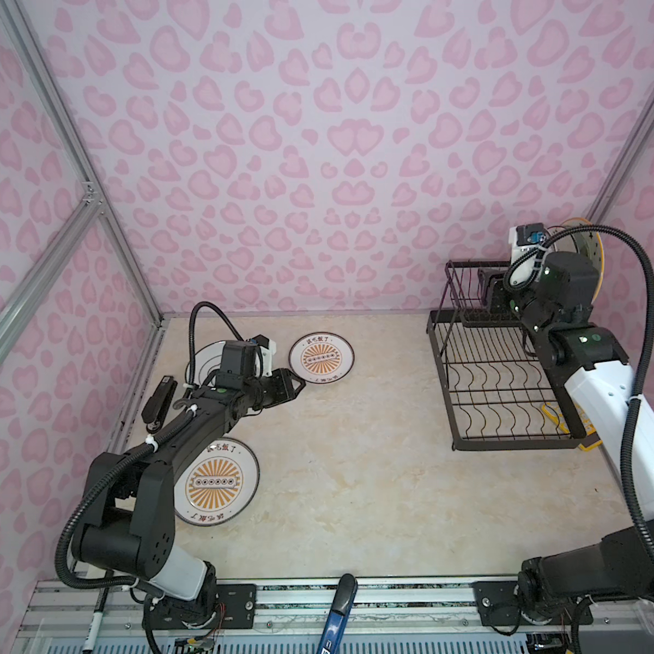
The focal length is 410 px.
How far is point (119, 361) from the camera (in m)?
1.089
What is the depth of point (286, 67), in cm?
79.4
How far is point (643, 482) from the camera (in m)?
0.435
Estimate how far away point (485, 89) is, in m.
0.820
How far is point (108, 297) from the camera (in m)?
1.032
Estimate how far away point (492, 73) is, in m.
0.797
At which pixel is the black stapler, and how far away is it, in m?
(167, 386), 1.046 m
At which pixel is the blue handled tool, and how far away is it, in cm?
(330, 642), 68.0 cm
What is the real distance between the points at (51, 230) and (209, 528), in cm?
68.8
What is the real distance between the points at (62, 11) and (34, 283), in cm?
47.8
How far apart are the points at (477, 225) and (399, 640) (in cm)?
90.3
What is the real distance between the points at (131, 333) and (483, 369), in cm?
97.1
